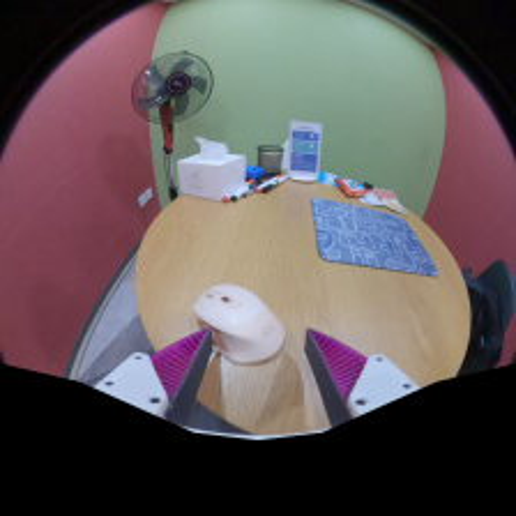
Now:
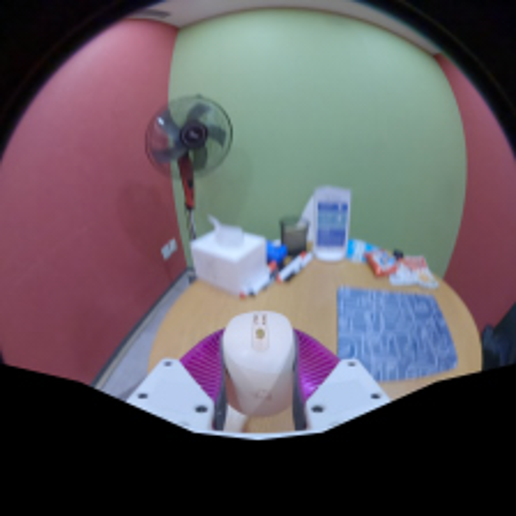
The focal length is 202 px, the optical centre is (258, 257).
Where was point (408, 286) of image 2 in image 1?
[377, 206]
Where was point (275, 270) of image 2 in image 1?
[253, 184]
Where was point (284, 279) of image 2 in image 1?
[262, 189]
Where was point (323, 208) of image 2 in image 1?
[297, 135]
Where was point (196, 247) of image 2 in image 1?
[182, 162]
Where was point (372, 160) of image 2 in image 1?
[346, 113]
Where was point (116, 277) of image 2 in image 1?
[95, 226]
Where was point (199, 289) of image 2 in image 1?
[183, 200]
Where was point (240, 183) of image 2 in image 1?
[217, 129]
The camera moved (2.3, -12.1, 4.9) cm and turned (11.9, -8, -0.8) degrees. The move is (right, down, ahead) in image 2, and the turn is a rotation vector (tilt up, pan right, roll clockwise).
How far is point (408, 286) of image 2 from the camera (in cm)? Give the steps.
Match in image 1: (377, 206)
Lens distortion: too large to triangulate
Depth: about 43.3 cm
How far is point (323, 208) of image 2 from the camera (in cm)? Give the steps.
Match in image 1: (297, 135)
Lens distortion: too large to triangulate
Depth: about 51.9 cm
